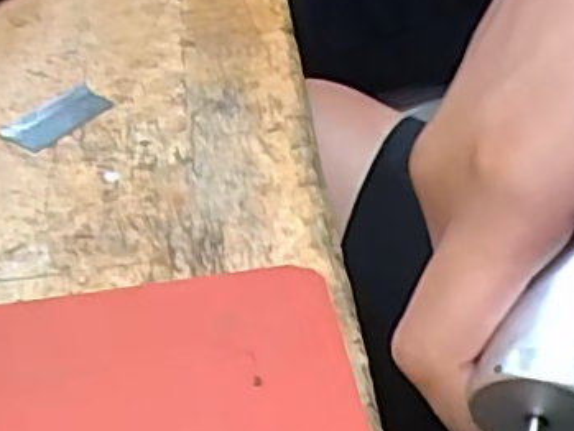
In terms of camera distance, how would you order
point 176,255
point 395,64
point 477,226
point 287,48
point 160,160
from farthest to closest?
point 395,64 → point 287,48 → point 160,160 → point 176,255 → point 477,226

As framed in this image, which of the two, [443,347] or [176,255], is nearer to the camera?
[443,347]

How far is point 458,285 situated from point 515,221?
0.79 inches

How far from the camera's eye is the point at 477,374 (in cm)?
21.6

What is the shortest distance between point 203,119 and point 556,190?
0.161 meters

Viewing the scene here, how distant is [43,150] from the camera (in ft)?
1.071

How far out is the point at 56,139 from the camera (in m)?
0.331

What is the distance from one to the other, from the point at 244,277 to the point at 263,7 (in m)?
0.172

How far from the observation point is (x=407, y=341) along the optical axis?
0.221m

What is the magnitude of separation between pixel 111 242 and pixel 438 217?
4.40 inches

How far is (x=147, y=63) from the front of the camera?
37.0 cm

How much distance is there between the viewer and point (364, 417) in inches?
9.35

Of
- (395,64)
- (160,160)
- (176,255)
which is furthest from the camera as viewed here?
(395,64)

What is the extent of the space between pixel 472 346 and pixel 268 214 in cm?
10.3

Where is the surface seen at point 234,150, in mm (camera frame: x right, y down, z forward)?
(-18, -23, 324)

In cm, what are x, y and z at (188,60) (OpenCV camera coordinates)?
(-3.9, -6.2, 37.0)

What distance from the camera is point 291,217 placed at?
29.8 centimetres

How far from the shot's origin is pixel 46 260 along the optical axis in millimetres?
284

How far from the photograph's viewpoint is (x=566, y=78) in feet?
0.697

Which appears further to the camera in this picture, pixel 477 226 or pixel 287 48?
pixel 287 48

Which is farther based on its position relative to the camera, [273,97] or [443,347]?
[273,97]

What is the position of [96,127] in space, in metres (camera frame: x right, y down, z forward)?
(-0.068, -0.031, 0.335)

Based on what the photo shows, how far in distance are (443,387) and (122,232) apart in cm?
12.1
